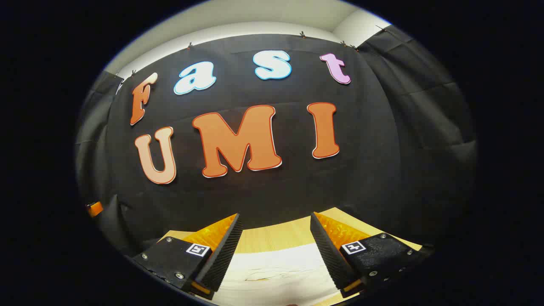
the point at (163, 168) or the point at (366, 156) nearer to camera

point at (163, 168)

is the point at (372, 196) more distant from the lens than the point at (375, 92)
True or false?

True

i need the depth for the point at (325, 174)
Measure in cm. Just the number.

67.7

Looking at this photo, what's the depth of the point at (354, 201) in cm? Just the number.

73.1

What's the camera depth reading for the point at (307, 63) in cm? Just the number.

55.1

